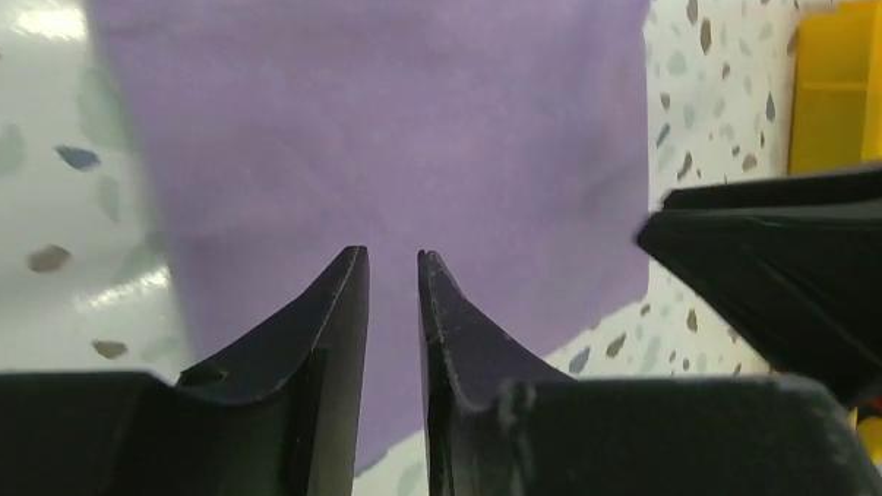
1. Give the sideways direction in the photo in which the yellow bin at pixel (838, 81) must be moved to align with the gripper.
Left.
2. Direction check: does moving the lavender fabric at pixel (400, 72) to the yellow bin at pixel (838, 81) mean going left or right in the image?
Right.
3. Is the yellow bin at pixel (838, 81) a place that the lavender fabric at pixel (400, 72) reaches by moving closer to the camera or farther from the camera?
Farther.
